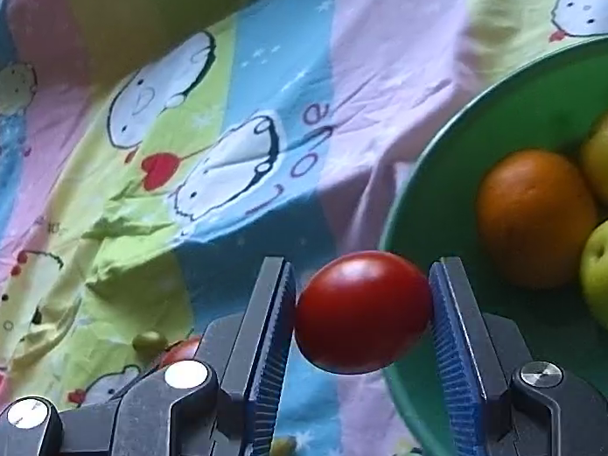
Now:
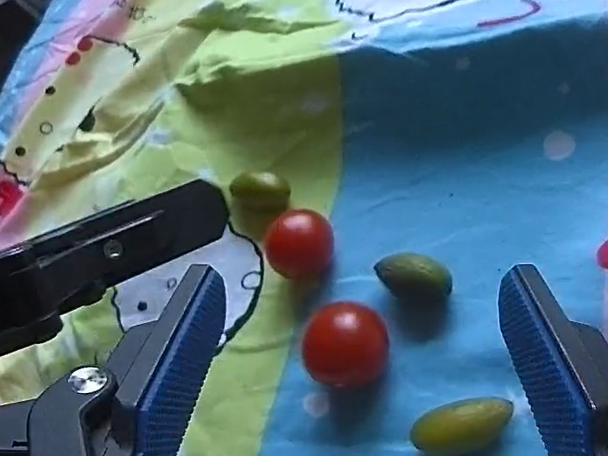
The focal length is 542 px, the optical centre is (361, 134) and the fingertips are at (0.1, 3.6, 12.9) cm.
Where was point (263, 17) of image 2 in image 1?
[133, 224]
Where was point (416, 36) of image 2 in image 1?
[214, 228]
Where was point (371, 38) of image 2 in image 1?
[190, 234]
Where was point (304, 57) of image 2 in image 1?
[156, 254]
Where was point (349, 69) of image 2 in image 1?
[181, 258]
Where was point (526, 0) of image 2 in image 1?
[277, 185]
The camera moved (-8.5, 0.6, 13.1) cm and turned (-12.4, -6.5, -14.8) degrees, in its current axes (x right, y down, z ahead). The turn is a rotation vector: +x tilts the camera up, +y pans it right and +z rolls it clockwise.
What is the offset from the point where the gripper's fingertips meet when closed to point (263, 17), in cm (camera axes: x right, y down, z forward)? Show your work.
Same point in image 1: (133, 224)
Lens distortion: too large to triangulate
Estimated depth ≈ 31.4 cm
Right of the camera ≈ -5.8 cm
Down from the camera ≈ -7.0 cm
Offset = (right, down, depth) − fingertips = (-5.8, -7.0, 31.4) − (0.1, 3.6, 12.9) = (-5.9, -10.6, 18.5) cm
Between the fingers? no
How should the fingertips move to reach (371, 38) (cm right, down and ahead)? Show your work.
Same point in image 1: (190, 234)
Lens distortion: too large to triangulate
Estimated depth ≈ 24.3 cm
Right of the camera = (x − centre x) × depth ÷ focal length = (371 − 361) × 24.3 ÷ 542 = 0.4 cm
Down from the camera = (y − centre y) × depth ÷ focal length = (38 − 134) × 24.3 ÷ 542 = -4.3 cm
Offset = (right, down, depth) − fingertips = (0.4, -4.3, 24.3) − (0.1, 3.6, 12.9) = (0.3, -7.9, 11.4) cm
Between the fingers? no
